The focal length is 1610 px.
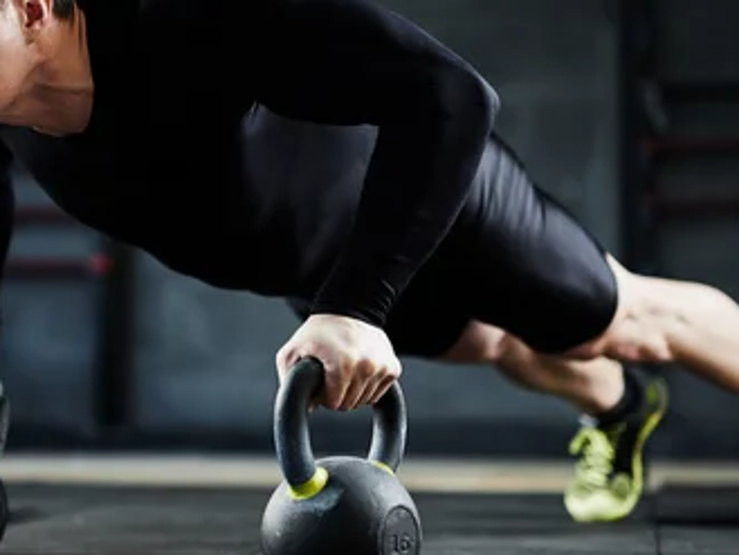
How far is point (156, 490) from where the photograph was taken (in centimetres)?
369

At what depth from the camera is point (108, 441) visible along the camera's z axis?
216 inches

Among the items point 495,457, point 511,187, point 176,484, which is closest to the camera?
point 511,187

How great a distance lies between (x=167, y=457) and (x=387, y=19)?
3699mm

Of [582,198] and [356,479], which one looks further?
[582,198]

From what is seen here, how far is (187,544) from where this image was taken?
8.12 feet

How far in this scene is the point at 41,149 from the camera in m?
2.14

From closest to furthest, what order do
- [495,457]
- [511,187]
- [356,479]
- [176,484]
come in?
[356,479]
[511,187]
[176,484]
[495,457]

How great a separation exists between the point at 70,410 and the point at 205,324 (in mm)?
589

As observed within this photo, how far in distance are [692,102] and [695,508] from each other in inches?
111

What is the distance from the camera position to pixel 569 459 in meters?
5.26

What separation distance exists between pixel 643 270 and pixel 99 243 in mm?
1924

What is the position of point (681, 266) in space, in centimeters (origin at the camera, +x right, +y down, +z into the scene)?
(108, -4, 565)

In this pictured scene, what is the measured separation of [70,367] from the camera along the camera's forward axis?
5.87m

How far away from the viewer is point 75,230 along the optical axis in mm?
5864

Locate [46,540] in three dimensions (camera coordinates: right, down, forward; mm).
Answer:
(-511, 416, 2529)

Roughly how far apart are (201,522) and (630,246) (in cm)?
296

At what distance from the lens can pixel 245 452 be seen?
5.37m

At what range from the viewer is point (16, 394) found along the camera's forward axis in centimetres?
587

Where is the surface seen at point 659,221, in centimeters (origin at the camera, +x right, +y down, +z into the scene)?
(100, -20, 564)

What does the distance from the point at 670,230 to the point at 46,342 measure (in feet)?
7.48

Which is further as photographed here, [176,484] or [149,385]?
[149,385]

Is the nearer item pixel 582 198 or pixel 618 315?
pixel 618 315
